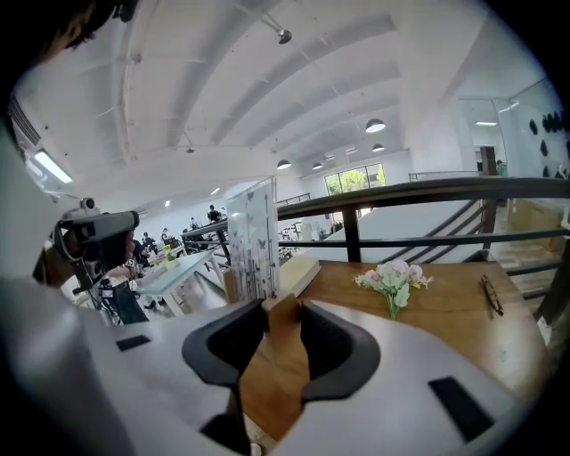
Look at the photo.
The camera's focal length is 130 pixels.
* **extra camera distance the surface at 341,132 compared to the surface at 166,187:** 1.6 meters.
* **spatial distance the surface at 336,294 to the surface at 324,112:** 5.4 meters.
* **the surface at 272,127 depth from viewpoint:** 4.0 meters.
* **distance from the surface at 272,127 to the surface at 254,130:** 0.7 meters.
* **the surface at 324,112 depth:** 3.5 meters.
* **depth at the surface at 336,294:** 0.4 meters.
